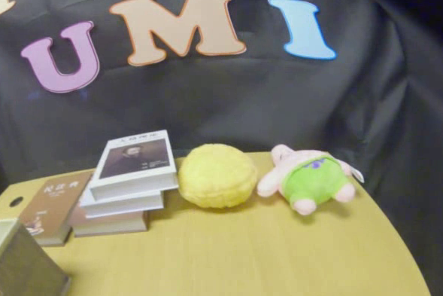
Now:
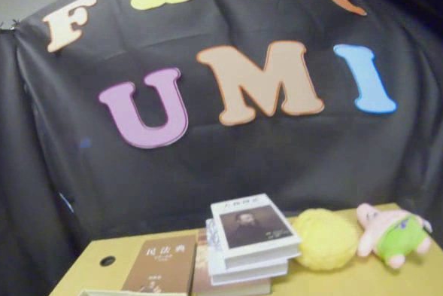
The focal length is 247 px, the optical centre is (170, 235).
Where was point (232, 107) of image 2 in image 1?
[141, 49]
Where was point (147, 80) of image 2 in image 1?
[63, 33]
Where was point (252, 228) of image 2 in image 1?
[132, 160]
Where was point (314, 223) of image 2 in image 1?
[203, 156]
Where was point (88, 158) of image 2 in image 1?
[10, 108]
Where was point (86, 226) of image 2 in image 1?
[8, 171]
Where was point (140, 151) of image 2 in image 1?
[56, 96]
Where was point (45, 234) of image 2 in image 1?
out of view
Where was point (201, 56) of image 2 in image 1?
[114, 7]
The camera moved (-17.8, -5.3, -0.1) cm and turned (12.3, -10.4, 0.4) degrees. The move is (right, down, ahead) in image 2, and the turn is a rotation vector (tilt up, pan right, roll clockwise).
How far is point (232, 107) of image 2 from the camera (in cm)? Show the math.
Match in image 1: (141, 49)
Lens distortion: too large to triangulate
Estimated depth ≈ 70.0 cm
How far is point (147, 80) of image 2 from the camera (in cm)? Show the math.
Match in image 1: (63, 33)
Lens distortion: too large to triangulate
Estimated depth ≈ 71.7 cm
